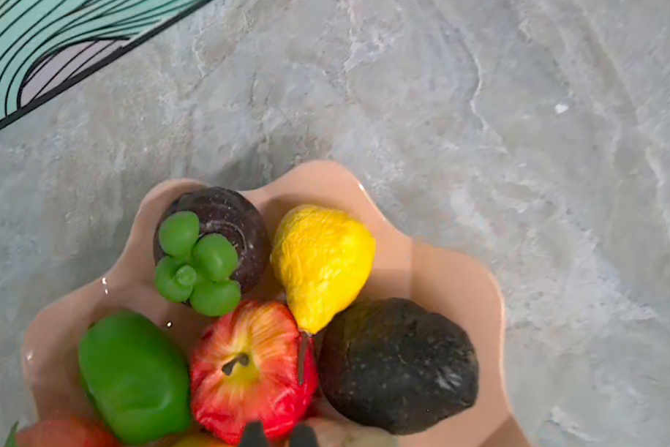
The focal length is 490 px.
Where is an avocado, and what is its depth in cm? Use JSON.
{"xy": [400, 372], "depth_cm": 21.8}
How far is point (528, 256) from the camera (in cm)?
31.1
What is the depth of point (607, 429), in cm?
26.7
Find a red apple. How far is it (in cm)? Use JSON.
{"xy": [249, 383], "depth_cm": 23.0}
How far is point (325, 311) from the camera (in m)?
0.242
